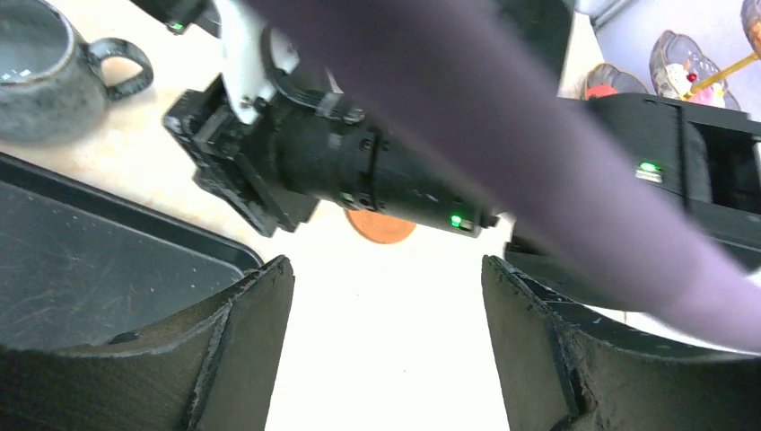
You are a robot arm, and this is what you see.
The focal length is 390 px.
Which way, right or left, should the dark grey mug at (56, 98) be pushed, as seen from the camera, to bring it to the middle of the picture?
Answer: Right.
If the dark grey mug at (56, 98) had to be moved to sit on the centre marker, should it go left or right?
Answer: Right.
